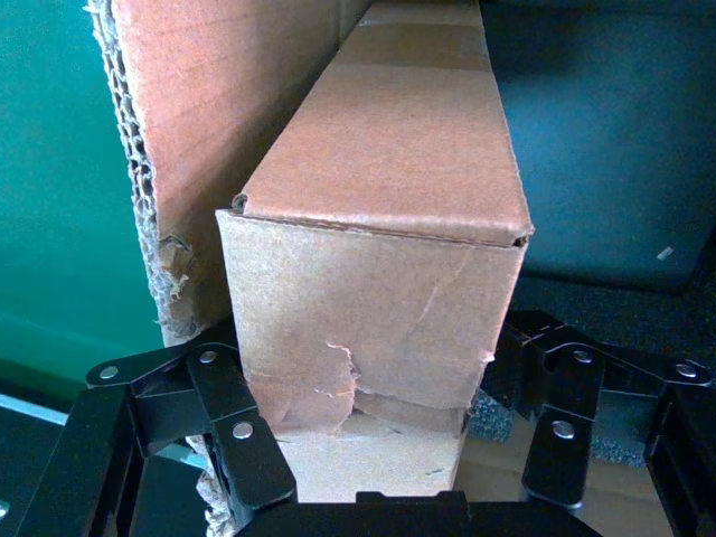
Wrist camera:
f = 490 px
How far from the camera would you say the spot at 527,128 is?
Roughly 0.292m.

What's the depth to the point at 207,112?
Roughly 0.117m.

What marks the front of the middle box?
Torn, peeling paper

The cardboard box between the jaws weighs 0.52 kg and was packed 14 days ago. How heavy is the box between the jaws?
The box weighs 0.52 kg.

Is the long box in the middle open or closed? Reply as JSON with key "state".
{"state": "closed"}

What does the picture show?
A long brown cardboard box sits between the black jaws of a gripper, with another piece of cardboard and a green surface to its left.

